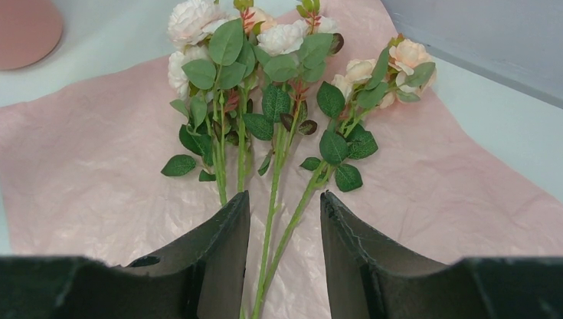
**Question:** Checking: how far is the surface at (x=40, y=244) from my camera right now? Use m. Just the number.
**Answer:** 0.347

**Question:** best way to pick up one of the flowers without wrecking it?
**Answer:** grip it gently by the stem

**Question:** Work out how far the flowers at (x=271, y=90) is from the camera's viewpoint. Use m. Just the number.
**Answer:** 0.384

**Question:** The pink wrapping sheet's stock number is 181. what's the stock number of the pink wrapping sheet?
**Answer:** 181

**Question:** what is distance of the pink sheet at (x=80, y=168) to the camera
Use m. Just the number.
**Answer:** 0.383

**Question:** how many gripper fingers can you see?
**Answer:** There are two gripper fingers in view.

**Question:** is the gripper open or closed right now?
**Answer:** The gripper is open.

